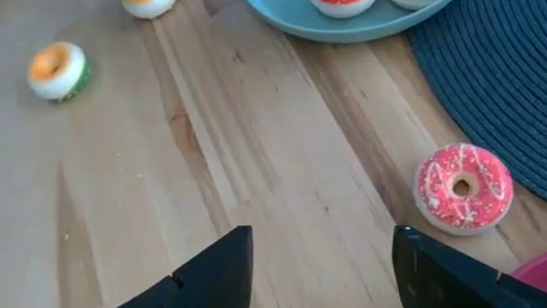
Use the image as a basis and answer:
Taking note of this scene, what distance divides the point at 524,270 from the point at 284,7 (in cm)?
22.7

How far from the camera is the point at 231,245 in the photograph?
3.51 inches

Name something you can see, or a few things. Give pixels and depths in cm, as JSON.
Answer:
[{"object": "pink-iced donut", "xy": [463, 188], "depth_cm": 19.5}, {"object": "grey-green plate", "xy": [296, 20], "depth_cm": 28.0}]

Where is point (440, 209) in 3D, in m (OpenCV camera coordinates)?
(0.084, 0.028, 0.189)

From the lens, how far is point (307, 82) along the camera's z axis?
0.262 metres

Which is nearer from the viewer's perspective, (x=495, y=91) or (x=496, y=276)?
(x=496, y=276)

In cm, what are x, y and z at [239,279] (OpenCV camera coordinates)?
(-0.7, 2.8, 8.5)

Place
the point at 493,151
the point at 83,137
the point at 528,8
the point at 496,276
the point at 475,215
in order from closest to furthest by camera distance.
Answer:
the point at 496,276 → the point at 475,215 → the point at 493,151 → the point at 528,8 → the point at 83,137

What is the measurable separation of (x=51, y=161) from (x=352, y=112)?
227mm

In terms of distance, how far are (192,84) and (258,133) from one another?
7.0 centimetres

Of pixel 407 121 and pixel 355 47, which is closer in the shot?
pixel 407 121

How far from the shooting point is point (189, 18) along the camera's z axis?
1.038ft

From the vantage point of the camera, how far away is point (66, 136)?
0.996ft

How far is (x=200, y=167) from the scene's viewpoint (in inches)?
10.19

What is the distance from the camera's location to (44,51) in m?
0.315

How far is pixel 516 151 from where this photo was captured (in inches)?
8.09

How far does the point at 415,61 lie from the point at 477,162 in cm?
8.4

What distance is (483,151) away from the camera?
0.195m
